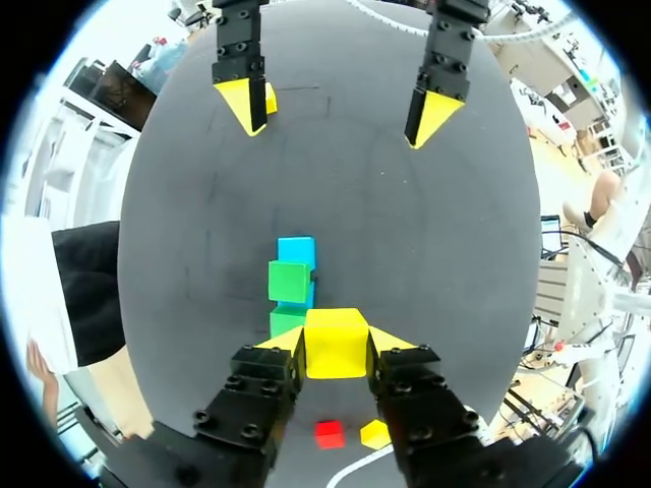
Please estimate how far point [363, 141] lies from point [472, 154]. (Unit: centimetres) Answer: Roughly 14.8 centimetres
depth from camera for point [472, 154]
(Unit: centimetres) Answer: Roughly 21.9 centimetres
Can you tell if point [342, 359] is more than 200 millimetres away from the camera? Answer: No
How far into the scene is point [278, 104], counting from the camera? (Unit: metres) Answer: Roughly 0.222 metres
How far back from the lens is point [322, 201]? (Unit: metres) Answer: Roughly 0.220 metres
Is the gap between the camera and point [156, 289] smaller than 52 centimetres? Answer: Yes
